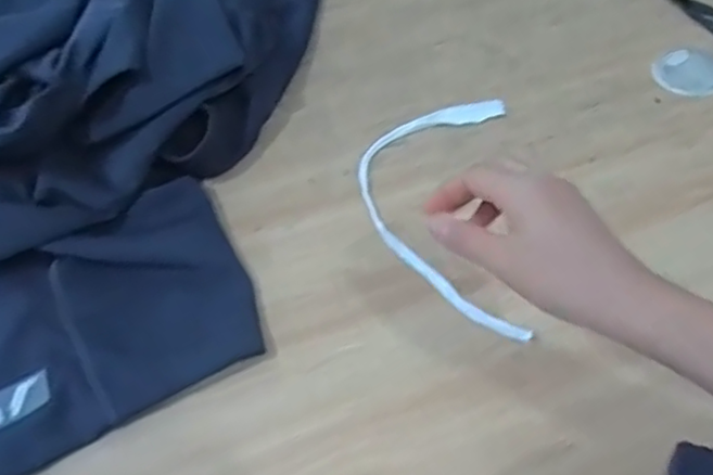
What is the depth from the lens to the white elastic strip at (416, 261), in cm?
54.0
